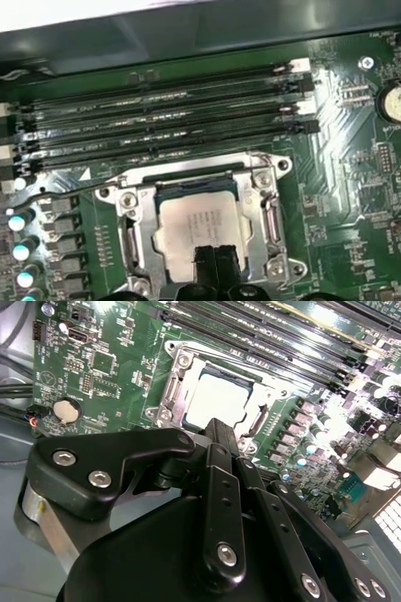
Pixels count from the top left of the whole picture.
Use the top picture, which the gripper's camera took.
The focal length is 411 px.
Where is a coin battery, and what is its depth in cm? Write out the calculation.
Pixel: (397, 100)
Opposite edges: (400, 83), (400, 123)
Size in the image = 123 - 83 = 40 px
Real size: about 2.1 cm
Depth = focal length * real size / size in the image = 411 * 2.1 / 40 = 21.6 cm
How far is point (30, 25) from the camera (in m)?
0.066
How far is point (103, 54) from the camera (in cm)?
18.2
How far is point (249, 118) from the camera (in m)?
0.215
